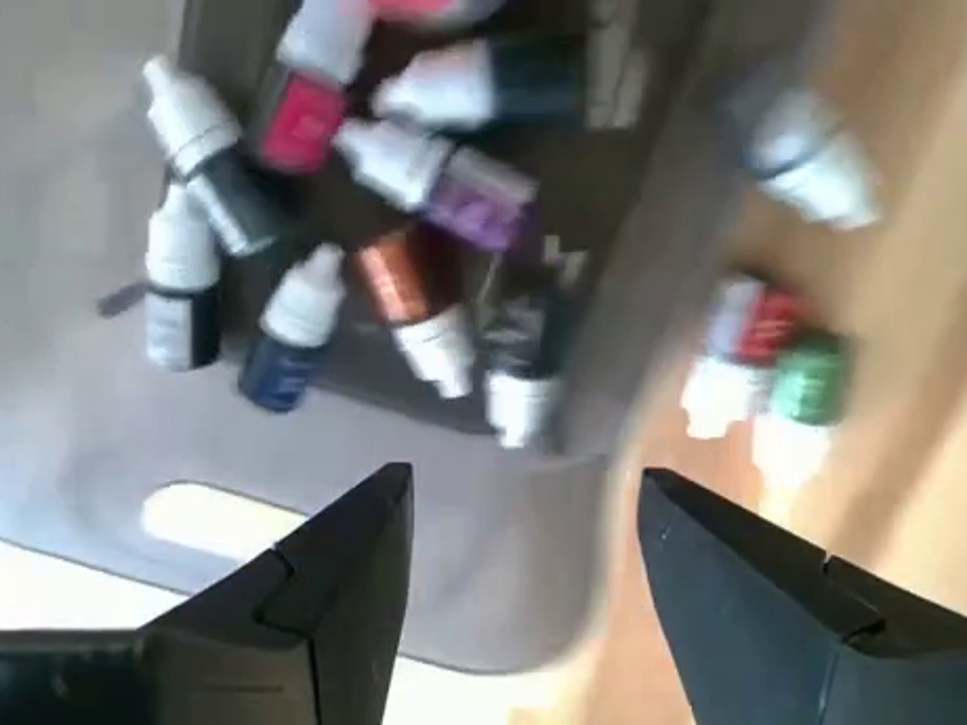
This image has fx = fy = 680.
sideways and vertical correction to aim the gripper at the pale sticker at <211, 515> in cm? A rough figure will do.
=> 10 centimetres left and 6 centimetres down, roughly.
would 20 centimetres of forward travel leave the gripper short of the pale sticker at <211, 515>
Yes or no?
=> No
